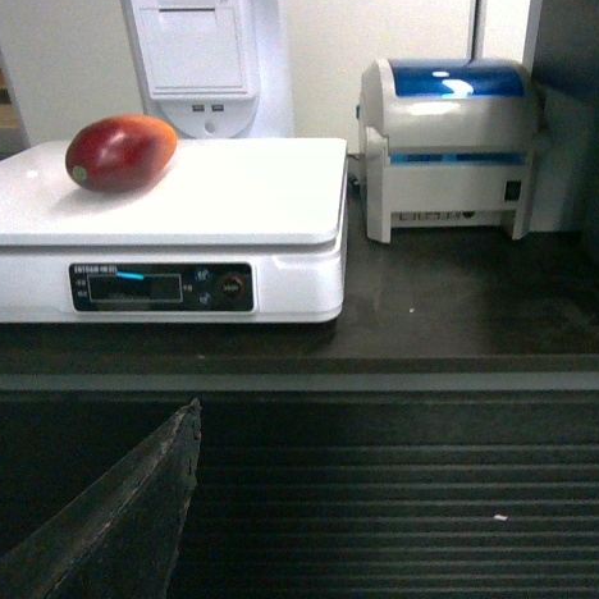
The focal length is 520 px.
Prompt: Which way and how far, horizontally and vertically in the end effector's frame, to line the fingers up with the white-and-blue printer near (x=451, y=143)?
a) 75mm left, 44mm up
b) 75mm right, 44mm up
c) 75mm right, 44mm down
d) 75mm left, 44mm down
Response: c) 75mm right, 44mm down

